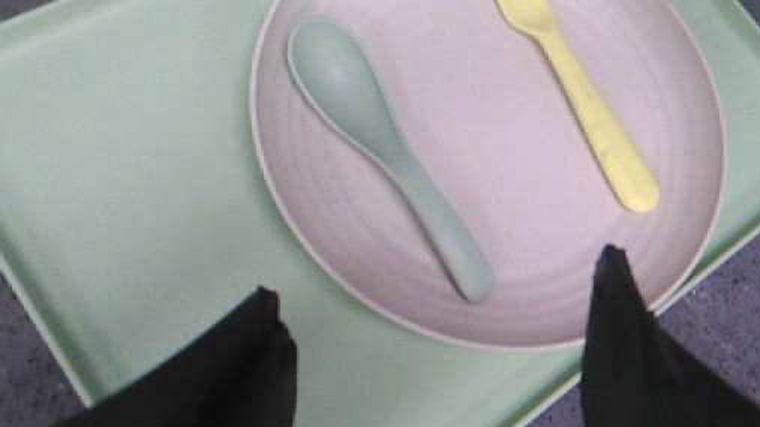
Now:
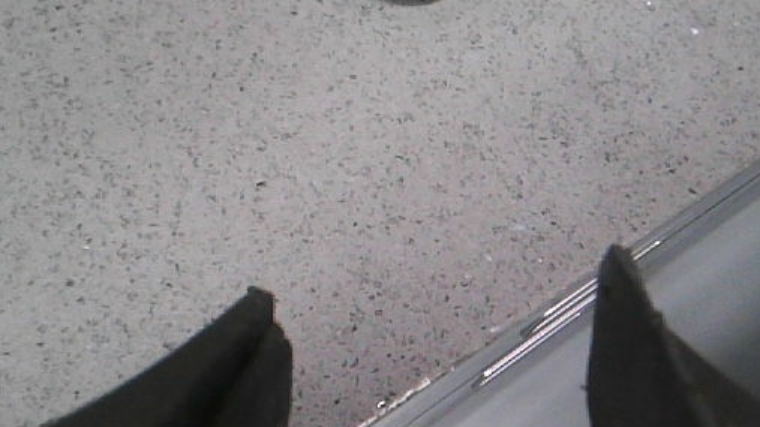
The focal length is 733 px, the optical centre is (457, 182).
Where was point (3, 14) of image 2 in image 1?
out of view
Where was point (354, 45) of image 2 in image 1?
out of view
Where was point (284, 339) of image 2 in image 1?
on the gripper
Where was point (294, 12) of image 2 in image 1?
out of view
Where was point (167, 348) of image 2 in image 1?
out of view
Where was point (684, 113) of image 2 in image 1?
out of view
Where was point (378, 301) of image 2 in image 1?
out of view
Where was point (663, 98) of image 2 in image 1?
out of view
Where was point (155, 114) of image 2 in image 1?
out of view
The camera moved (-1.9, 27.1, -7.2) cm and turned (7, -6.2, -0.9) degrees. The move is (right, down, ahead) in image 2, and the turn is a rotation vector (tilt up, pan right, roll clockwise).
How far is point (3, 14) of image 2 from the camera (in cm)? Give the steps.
Match in image 1: out of view, so can't triangulate
Depth ≈ 30.1 cm
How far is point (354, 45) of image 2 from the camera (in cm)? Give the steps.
Match in image 1: out of view, so can't triangulate
Depth ≈ 32.0 cm
